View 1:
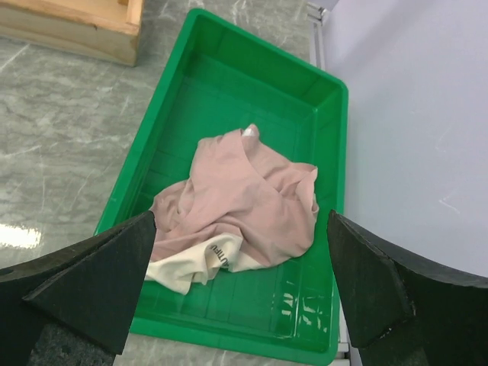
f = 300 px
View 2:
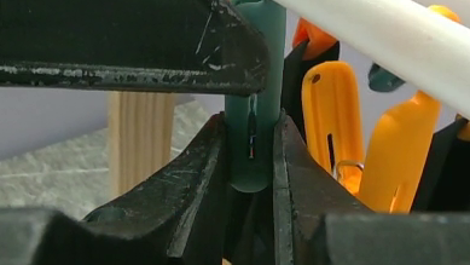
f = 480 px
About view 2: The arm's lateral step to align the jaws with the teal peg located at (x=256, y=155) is 0.2 cm right.
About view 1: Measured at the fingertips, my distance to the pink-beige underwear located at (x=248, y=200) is 20.5 cm.
